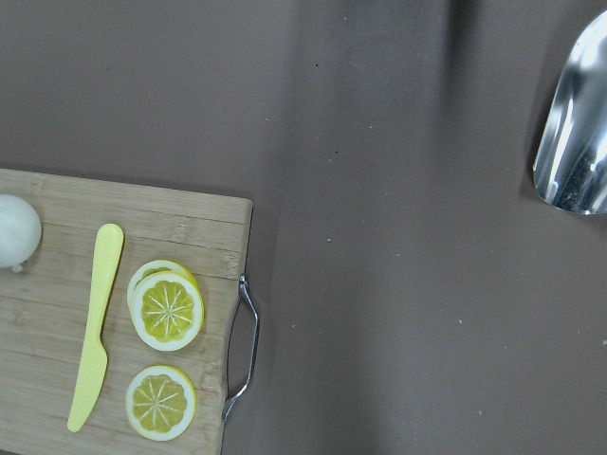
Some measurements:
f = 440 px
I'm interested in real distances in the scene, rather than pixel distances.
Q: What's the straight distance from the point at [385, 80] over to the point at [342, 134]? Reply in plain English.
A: Around 5.4 cm.
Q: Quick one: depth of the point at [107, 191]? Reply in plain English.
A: Looks like 37.1 cm.
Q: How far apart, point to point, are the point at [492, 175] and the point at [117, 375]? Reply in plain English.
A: Roughly 33.8 cm in a straight line.
